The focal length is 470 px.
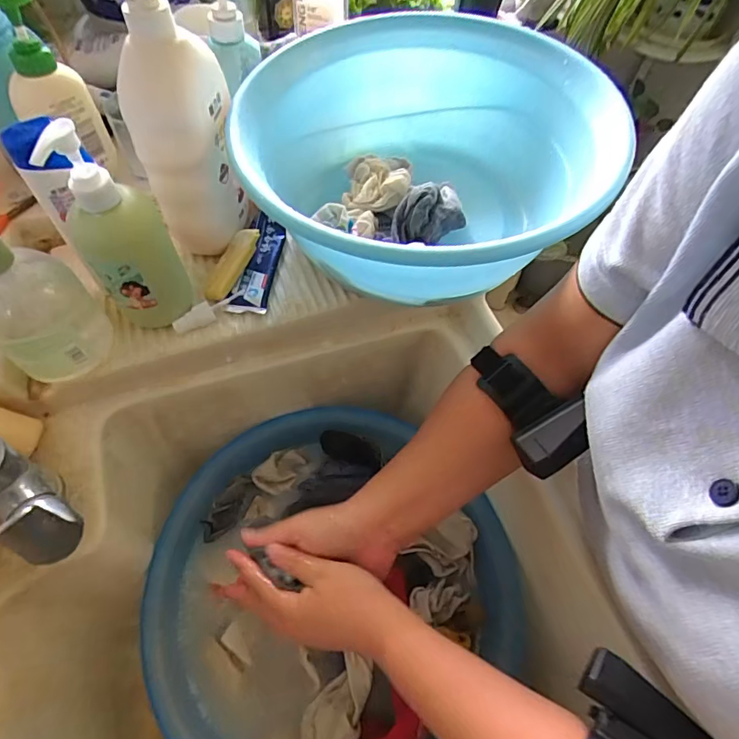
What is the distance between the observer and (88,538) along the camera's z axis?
1.260ft

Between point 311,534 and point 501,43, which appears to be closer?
point 311,534

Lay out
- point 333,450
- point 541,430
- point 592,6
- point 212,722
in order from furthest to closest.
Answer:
point 592,6 > point 333,450 > point 212,722 > point 541,430

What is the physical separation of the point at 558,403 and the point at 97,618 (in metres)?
0.47

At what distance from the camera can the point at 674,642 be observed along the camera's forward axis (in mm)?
234

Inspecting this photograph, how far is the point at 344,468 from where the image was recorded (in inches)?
21.76

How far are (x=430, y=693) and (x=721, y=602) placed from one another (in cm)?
16.7

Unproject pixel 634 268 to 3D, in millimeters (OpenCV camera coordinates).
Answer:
(148, -56, 272)

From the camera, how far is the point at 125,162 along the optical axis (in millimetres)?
527

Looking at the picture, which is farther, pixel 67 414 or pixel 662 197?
pixel 67 414

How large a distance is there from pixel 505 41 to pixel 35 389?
578 millimetres

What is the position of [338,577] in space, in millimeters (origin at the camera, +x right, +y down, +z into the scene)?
(-24, 154, 348)

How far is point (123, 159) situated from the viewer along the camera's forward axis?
0.52m

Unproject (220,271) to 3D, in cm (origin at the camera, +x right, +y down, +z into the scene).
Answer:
(-15.3, -10.0, 47.5)

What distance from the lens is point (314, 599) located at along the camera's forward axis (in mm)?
342

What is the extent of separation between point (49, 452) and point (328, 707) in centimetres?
34.3

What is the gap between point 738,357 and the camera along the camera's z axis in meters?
0.22

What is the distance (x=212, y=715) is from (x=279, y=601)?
17.6 cm

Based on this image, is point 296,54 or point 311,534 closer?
point 311,534

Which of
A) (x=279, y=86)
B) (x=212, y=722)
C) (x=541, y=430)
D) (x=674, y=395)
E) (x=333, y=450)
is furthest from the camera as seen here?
(x=333, y=450)

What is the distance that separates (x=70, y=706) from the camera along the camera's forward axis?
1.320 ft

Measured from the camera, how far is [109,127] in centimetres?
49.9

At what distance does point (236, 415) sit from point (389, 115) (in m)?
0.40
